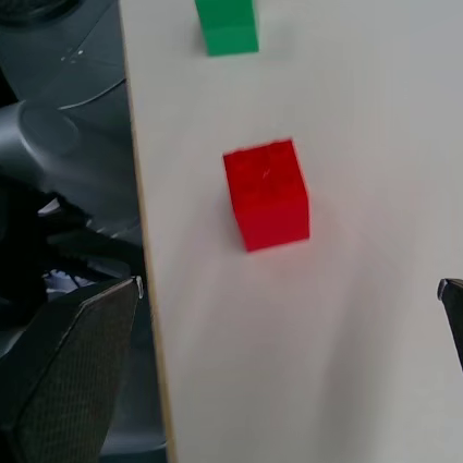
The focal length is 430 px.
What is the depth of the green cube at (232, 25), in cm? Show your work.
Real span ≈ 3.1 cm
Opposite edges: (202, 28), (255, 23)
Span in the image = √((255 − 202)² + (28 − 23)²) = 53 px
Distance = focal length × real span ÷ span in the image = 430 × 3.1 ÷ 53 = 25.2 cm
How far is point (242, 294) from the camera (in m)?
0.193
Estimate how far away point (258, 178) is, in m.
0.175
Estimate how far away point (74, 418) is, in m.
0.067
